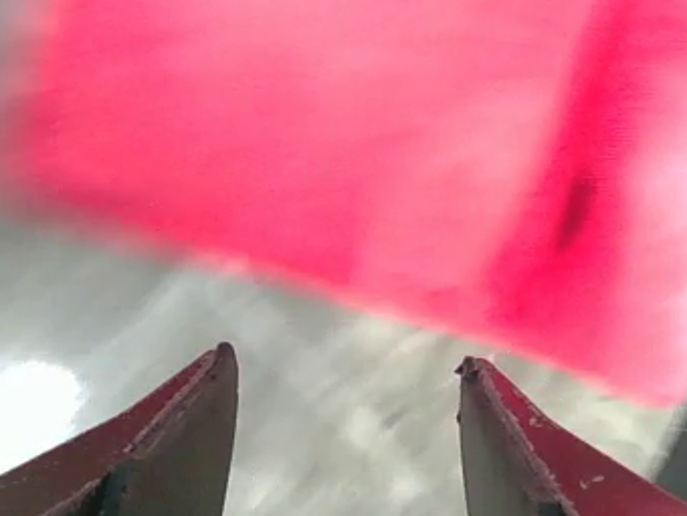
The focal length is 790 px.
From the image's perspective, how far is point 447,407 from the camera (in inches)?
10.53

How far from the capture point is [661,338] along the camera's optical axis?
0.246 m

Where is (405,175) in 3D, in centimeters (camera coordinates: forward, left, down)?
(23.3, -1.8, -2.4)

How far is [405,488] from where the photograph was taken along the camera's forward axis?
266 mm

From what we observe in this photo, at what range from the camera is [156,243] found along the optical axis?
0.208 m

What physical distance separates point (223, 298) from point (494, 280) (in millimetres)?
90

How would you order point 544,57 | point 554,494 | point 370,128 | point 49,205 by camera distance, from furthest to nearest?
point 544,57, point 370,128, point 49,205, point 554,494

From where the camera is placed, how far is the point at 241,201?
214 millimetres

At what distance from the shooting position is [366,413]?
25.2 cm

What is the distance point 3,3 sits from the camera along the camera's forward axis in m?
0.180

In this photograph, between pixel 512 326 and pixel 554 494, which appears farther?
pixel 512 326

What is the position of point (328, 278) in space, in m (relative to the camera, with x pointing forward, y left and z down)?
(0.231, 0.004, 0.006)

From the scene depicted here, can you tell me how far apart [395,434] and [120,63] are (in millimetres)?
142

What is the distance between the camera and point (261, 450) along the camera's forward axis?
0.236m

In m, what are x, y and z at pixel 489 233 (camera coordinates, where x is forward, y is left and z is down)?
(0.253, -0.047, -0.008)

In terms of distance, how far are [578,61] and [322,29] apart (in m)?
0.089

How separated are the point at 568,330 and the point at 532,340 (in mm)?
13

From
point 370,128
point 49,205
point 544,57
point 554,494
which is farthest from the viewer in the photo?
point 544,57

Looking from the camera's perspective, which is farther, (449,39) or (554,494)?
(449,39)

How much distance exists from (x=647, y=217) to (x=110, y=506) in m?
0.202

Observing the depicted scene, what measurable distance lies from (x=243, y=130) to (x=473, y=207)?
0.261ft

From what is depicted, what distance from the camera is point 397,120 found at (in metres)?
0.229

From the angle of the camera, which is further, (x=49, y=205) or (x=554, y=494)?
(x=49, y=205)
